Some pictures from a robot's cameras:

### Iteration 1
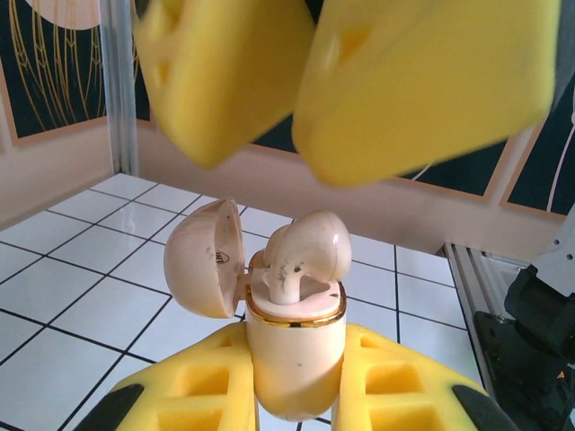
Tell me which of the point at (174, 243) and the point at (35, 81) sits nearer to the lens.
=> The point at (174, 243).

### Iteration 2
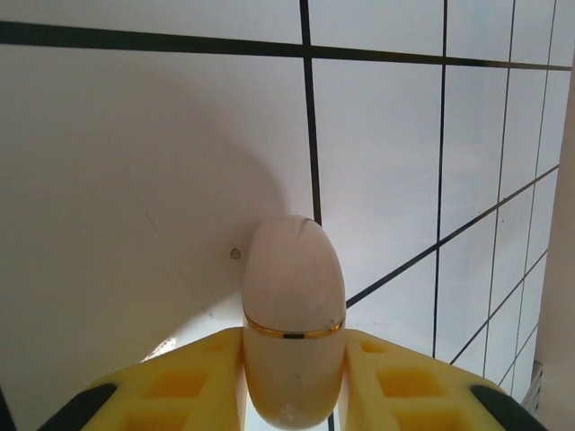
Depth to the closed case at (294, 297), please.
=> 69 mm.
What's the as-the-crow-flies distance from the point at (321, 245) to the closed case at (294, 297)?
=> 14 mm.
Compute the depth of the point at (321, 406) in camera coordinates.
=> 76 mm.
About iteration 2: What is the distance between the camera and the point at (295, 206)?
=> 123 mm.
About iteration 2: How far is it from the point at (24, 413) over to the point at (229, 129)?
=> 82 mm.

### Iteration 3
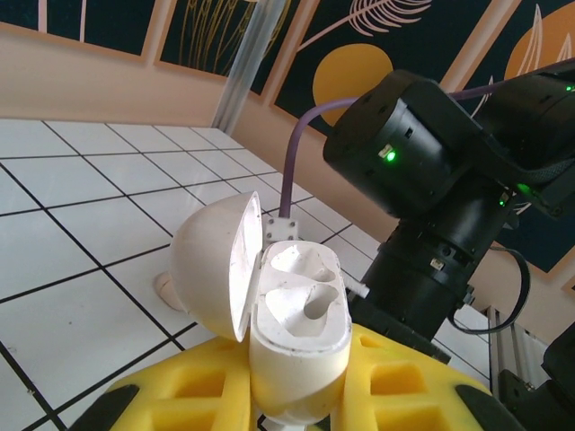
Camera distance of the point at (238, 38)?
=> 799 mm.

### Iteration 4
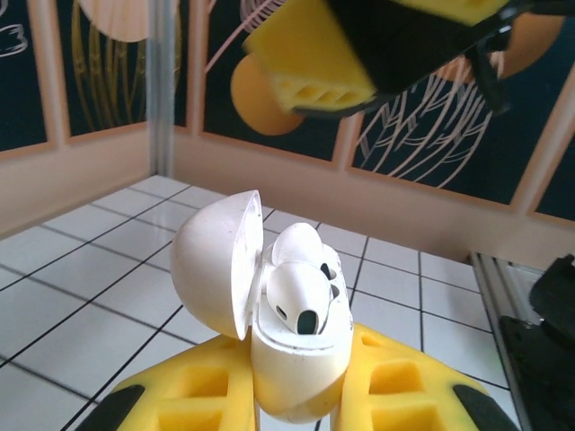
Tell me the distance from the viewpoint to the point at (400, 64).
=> 167 mm.
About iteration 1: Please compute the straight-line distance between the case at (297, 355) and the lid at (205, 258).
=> 26 mm.
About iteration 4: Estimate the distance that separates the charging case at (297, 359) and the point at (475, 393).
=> 31 mm.
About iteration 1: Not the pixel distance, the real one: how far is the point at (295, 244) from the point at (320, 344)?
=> 20 mm.
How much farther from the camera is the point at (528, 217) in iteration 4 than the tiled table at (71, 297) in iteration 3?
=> 368 mm.
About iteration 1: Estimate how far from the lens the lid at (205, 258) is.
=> 69 mm.
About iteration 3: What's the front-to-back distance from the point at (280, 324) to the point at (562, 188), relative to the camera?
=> 115 mm.
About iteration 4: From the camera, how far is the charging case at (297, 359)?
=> 62 mm.
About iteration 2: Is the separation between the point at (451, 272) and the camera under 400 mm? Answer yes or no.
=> Yes.
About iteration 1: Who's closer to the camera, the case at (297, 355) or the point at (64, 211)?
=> The case at (297, 355).
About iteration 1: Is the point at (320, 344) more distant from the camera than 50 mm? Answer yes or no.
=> Yes.
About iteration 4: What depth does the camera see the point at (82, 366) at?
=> 352 mm.
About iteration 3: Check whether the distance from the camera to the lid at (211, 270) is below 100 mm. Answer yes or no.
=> Yes.
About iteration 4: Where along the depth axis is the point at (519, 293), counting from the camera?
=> 601 mm.
